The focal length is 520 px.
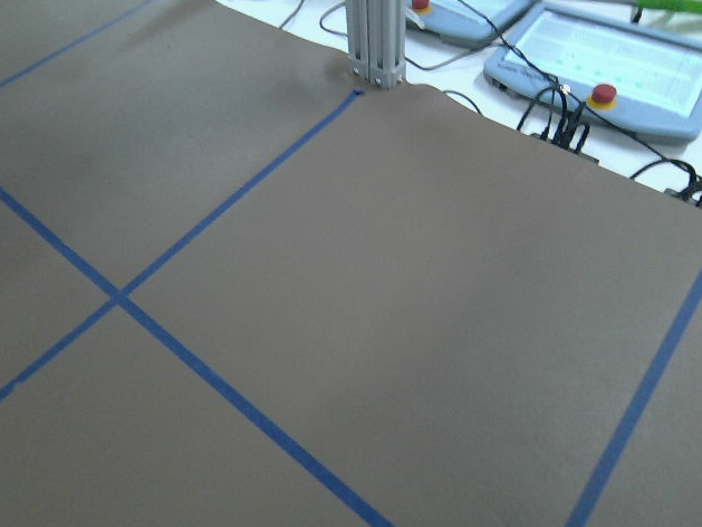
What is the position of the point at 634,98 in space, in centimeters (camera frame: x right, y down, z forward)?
(43.8, -25.5, 79.4)

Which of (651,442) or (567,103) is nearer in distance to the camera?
(651,442)

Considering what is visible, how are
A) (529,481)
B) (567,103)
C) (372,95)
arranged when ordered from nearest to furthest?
(529,481) < (372,95) < (567,103)

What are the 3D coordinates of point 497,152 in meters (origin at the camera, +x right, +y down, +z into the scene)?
(0.171, -0.130, 0.605)

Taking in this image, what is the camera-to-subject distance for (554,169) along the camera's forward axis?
1.917ft

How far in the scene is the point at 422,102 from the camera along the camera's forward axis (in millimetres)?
673

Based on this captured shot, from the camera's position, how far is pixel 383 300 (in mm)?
472

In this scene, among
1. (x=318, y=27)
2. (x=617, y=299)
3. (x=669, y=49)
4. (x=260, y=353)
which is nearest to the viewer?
(x=260, y=353)

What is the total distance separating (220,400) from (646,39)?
3.067 feet

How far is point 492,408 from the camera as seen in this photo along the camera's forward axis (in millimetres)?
402

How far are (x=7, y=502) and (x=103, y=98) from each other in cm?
52.9

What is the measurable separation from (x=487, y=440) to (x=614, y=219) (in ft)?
0.938

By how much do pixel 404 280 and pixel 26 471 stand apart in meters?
0.337

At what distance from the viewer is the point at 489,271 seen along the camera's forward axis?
0.492 m

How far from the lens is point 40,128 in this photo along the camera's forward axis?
25.97 inches

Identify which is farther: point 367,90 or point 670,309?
point 367,90

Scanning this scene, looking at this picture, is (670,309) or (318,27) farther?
(318,27)

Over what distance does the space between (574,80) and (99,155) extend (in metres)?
0.708

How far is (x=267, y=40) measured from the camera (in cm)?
79.3

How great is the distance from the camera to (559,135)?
2.377 ft

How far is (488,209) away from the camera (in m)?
0.545

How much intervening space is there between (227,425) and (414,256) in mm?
233

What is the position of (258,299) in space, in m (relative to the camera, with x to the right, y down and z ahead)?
(-0.085, 0.033, 0.476)
